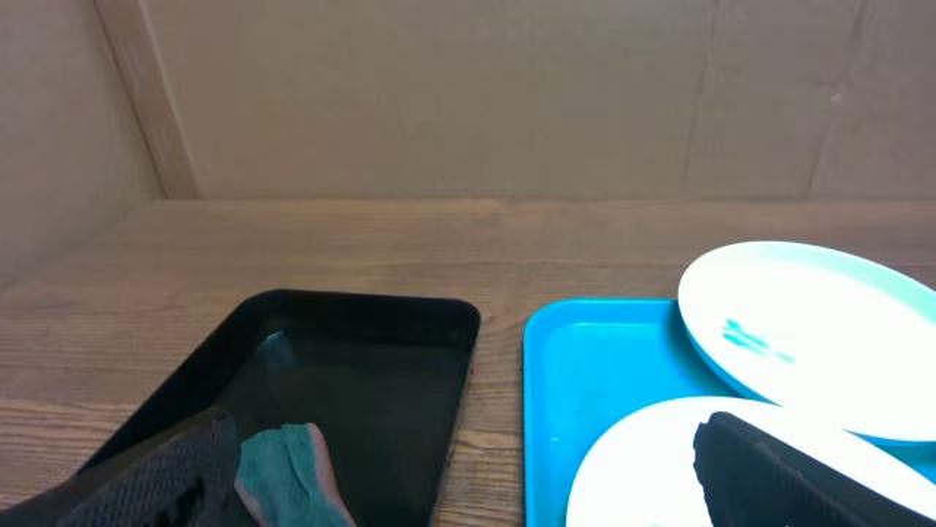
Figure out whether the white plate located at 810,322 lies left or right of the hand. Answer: Right.
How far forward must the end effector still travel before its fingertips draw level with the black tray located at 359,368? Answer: 0.209 meters.
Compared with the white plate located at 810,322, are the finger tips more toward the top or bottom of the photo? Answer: Bottom.
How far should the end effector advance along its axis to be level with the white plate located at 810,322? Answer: 0.225 meters.
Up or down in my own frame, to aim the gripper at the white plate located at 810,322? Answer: Down.
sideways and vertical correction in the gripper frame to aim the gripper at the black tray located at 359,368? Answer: Left by 0.081 meters, down by 0.149 meters.
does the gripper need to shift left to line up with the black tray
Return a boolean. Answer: True
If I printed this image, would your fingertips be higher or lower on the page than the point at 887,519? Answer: Higher.
